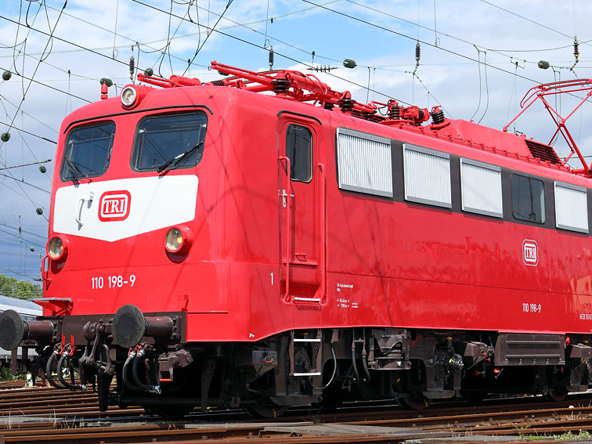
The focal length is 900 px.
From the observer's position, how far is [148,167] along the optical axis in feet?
35.0

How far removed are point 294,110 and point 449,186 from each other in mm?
3127

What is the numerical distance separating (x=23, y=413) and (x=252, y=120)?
5593mm

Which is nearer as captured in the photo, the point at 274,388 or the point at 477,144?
the point at 274,388

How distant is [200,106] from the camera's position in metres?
10.5

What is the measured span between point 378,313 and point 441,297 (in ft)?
4.73

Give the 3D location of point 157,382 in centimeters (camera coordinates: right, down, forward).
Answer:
(-152, 176, 995)

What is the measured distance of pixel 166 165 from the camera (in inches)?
413

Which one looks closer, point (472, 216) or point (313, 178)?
point (313, 178)

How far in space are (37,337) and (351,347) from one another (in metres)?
3.77

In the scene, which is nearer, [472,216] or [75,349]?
[75,349]

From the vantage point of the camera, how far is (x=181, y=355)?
968 cm

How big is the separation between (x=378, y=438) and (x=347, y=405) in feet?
21.6

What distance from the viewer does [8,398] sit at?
53.8 feet

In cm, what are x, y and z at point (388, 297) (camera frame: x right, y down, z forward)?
(121, 98, 1171)

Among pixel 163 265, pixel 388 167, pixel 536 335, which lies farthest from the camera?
pixel 536 335

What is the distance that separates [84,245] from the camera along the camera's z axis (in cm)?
1089

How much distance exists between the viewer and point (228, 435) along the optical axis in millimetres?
9106

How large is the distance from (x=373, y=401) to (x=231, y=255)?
6628mm

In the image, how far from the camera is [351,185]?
449 inches

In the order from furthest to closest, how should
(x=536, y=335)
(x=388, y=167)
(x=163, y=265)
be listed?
(x=536, y=335)
(x=388, y=167)
(x=163, y=265)

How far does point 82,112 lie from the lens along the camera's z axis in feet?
38.3

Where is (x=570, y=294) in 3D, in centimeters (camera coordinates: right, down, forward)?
(465, 122, 1506)
